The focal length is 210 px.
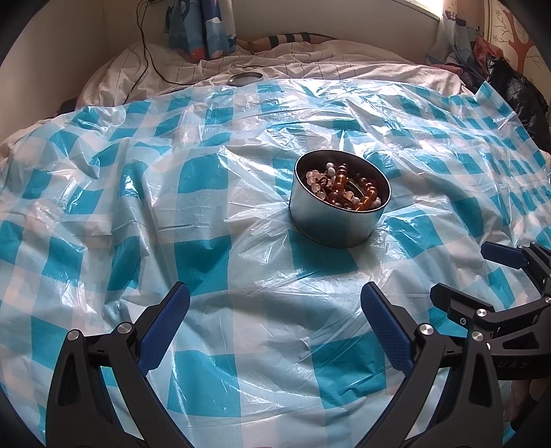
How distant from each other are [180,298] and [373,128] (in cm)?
38.9

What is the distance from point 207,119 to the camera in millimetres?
370

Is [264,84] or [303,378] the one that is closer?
[303,378]

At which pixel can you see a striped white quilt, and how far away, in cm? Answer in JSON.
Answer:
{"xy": [310, 59], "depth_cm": 57.4}

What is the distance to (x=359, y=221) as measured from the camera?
0.561ft

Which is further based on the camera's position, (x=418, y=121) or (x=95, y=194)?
(x=418, y=121)

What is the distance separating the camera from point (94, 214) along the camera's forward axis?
0.697 ft

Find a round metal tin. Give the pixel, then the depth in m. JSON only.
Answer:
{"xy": [339, 224], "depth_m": 0.176}

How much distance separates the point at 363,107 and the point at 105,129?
21.75 inches

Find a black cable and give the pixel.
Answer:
(144,43)

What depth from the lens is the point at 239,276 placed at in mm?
171

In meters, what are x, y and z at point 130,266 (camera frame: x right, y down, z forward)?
(-0.148, 0.043, 0.181)

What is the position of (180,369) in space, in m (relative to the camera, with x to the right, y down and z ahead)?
(-0.073, 0.113, 0.125)

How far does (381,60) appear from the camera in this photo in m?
0.607

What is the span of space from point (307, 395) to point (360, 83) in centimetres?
65.0

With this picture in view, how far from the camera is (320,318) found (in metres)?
0.145

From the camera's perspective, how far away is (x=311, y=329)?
0.144m

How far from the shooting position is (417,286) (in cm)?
15.3

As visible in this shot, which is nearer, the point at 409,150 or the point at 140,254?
the point at 140,254

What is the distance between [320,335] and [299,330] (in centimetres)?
1.7

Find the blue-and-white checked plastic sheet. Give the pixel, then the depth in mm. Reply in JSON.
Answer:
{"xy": [207, 193], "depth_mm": 213}
